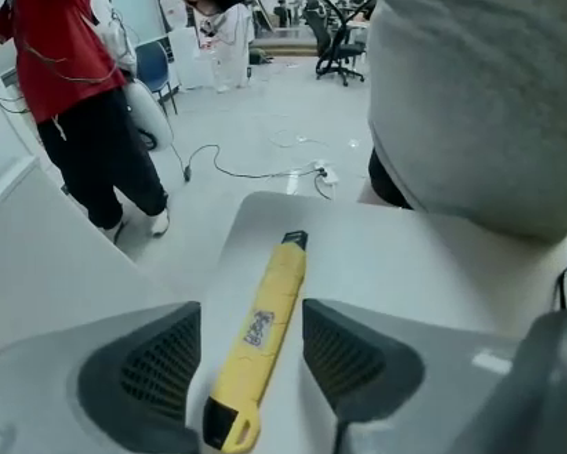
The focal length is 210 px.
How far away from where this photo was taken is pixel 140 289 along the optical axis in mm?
775

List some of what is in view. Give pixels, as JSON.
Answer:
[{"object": "yellow utility knife", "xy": [260, 329]}, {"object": "white table", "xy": [433, 267]}]

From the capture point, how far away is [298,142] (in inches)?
59.62

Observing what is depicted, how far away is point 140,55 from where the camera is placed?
1352mm

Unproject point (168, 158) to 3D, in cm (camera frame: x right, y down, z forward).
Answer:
(-91.3, -54.7, 145.1)

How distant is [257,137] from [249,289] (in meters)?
1.614

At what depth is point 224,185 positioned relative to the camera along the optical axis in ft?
4.158

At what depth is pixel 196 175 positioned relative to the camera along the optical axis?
132.2cm

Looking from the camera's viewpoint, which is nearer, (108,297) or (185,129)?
(108,297)

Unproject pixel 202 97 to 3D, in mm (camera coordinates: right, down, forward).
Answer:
(-976, -1599, 2137)

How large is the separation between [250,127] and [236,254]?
1.741 metres

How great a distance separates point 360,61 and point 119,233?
388.1cm

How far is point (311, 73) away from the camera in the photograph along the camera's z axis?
8.133 feet

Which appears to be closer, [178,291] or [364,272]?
[364,272]

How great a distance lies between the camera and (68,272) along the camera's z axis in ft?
1.362

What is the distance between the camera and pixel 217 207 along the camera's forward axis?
3.818 ft

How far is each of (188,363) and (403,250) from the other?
19.1 centimetres
